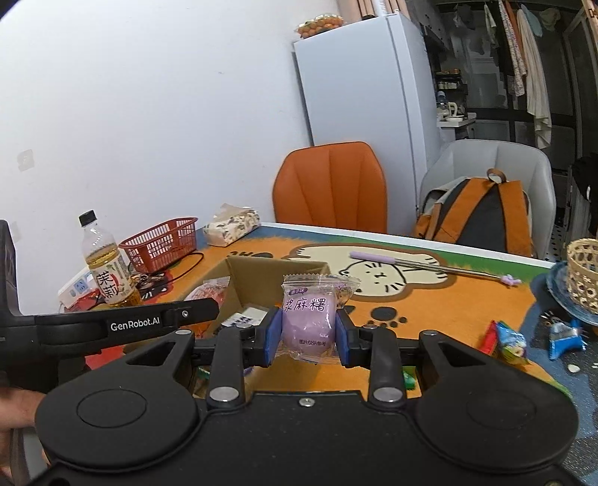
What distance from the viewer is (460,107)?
2.292 metres

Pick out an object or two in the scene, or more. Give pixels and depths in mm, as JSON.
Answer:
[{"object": "orange chair", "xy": [331, 187], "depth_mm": 1163}, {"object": "purple-handled metal stick", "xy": [372, 257], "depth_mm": 502}, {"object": "grey chair", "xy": [523, 168], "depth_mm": 607}, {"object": "orange-and-black backpack", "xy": [482, 213], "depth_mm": 638}, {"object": "table", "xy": [430, 310], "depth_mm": 351}, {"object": "white fridge", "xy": [359, 112], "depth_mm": 1066}]

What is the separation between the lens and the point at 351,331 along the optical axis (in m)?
0.104

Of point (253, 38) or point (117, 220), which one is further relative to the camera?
point (253, 38)

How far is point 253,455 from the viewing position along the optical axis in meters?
0.040

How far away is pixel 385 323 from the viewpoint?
35.0 centimetres

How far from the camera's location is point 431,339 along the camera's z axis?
8.4 centimetres

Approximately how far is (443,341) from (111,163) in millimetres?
893

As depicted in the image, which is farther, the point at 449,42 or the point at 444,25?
the point at 449,42

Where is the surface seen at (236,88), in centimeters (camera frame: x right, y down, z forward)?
(-27.2, -61.5, 94.2)

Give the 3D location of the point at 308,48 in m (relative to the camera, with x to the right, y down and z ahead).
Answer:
(0.012, -0.897, 1.034)

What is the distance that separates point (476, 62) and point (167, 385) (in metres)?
3.547

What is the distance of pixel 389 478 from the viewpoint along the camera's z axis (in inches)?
1.30

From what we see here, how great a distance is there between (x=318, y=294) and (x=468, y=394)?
9.4 cm

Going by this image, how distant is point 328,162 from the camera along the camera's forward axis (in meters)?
1.155

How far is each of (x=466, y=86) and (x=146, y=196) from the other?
3048mm

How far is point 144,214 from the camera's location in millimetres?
771

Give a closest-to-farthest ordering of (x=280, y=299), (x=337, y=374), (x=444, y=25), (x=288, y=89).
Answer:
(x=337, y=374), (x=280, y=299), (x=288, y=89), (x=444, y=25)
